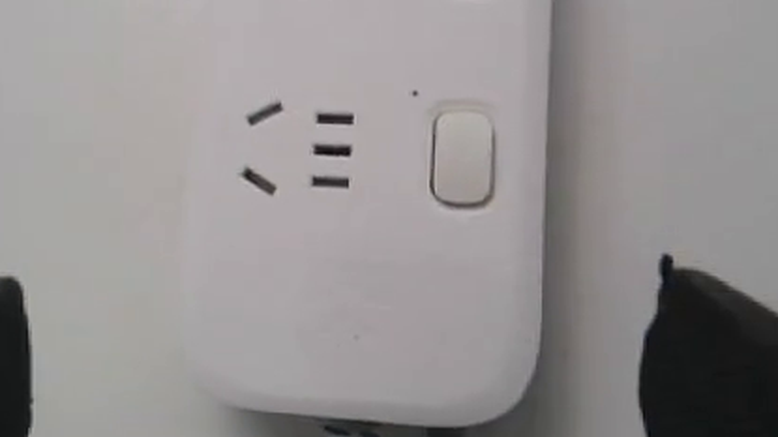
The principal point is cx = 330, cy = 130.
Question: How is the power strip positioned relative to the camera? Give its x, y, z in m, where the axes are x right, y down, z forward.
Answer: (0.007, 0.022, 0.175)

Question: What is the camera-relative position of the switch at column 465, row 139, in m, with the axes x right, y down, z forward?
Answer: (0.026, 0.002, 0.175)

